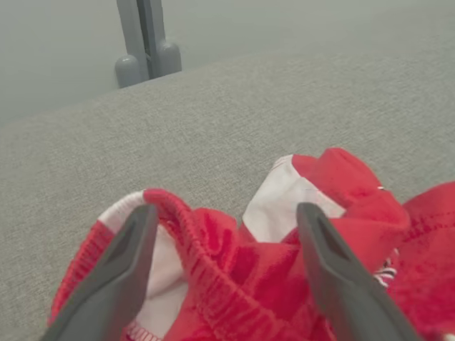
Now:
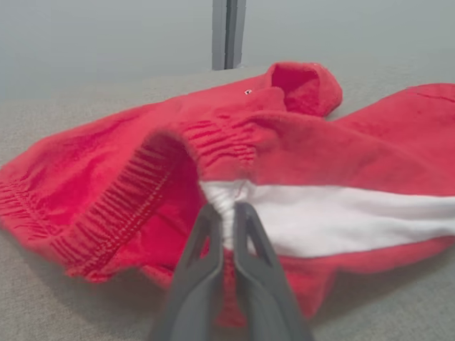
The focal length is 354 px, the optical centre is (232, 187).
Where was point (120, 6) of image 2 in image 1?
out of view
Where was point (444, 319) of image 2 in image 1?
out of view
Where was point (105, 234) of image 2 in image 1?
out of view
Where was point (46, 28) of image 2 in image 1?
out of view
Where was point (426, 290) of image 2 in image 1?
out of view
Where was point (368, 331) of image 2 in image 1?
out of view
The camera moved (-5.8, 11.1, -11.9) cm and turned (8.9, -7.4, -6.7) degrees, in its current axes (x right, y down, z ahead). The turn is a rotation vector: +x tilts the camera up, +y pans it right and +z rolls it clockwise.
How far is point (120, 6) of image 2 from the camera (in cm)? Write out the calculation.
Match in image 1: out of view, so can't triangulate
Depth ≈ 56.4 cm
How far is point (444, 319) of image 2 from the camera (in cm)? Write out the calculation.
Match in image 1: out of view, so can't triangulate
Depth ≈ 17.2 cm
